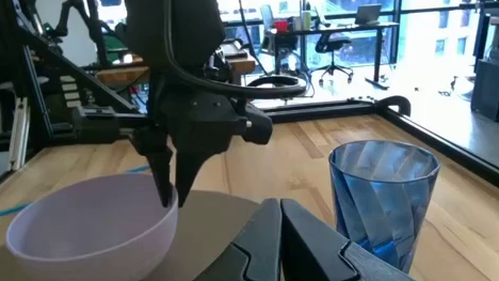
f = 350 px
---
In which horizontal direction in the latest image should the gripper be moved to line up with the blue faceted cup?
Right.
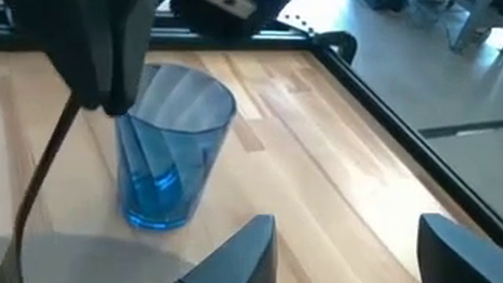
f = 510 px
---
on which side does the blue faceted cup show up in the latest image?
Left.
